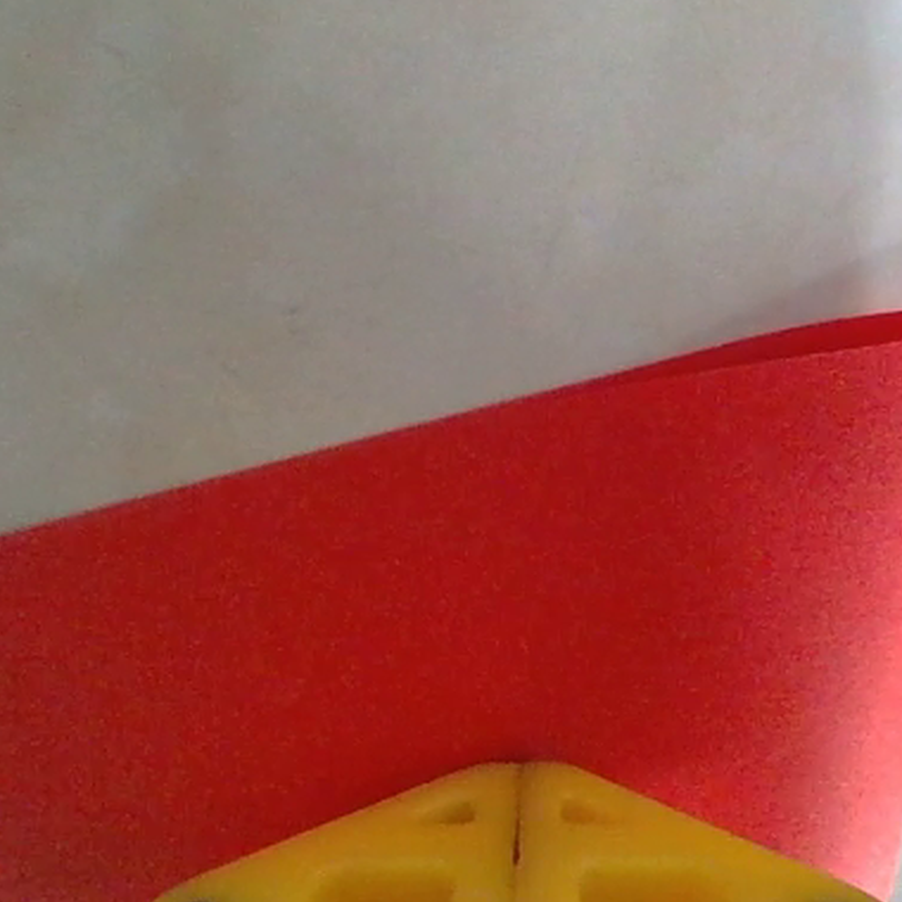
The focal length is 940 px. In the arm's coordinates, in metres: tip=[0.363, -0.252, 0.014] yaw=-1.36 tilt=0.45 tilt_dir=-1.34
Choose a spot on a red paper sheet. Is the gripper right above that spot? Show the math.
Red paper sheet: pixel (670, 577)
Where the gripper would land: (516, 807)
Offset right in the image ≈ 0.014 m
Offset up in the image ≈ 0.025 m
Image right, in the arm's axes = (cos(yaw), sin(yaw)) = (cos(-1.36), sin(-1.36)) = (0.209, -0.978)
Image up, in the arm's axes = (-sin(yaw), cos(yaw)) = (0.978, 0.209)
Move = offset right × image right + offset up × image up = 0.014 × (0.209, -0.978) + 0.025 × (0.978, 0.209) = (0.027, -0.008) m
New position = tip + move = (0.363, -0.252) + (0.027, -0.008) = (0.390, -0.260) m
Length of the move = √(0.027² + (-0.008)²) = 0.028 m
Lined up (within 0.02 m)? 0.028 ≥ 0.02, so no
